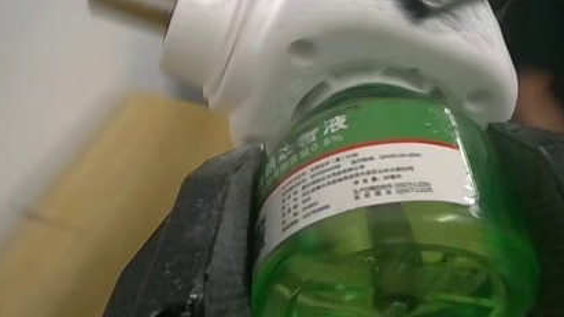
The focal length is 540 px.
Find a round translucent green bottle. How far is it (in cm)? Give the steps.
Pixel: (397, 262)
Edge pixels: (257, 227), (520, 227)
Size in pixels = 520 - 257 = 263 px
Real size ≈ 3.8 cm
Distance from the camera = focal length · real size / size in pixels = 540 · 3.8 / 263 = 7.8 cm
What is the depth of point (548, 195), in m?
0.073
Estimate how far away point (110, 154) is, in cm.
47.9
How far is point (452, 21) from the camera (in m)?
0.101
